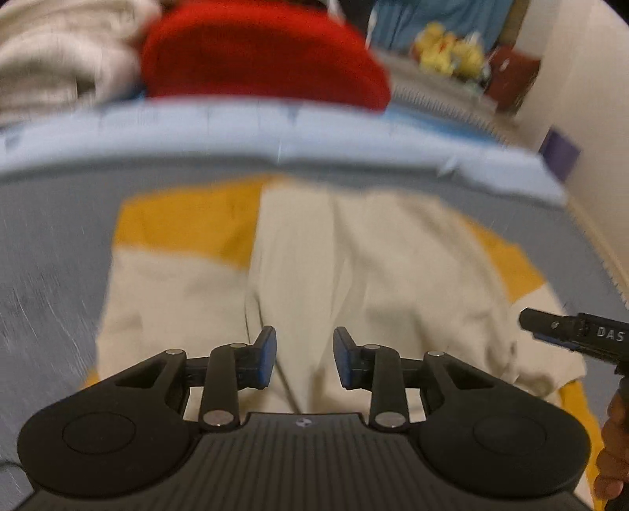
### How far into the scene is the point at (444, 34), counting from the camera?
about 95.9 cm

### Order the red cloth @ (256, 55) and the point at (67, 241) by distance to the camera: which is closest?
the point at (67, 241)

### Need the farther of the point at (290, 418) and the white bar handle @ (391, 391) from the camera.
no white bar handle in this image

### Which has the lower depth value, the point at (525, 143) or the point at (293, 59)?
the point at (293, 59)

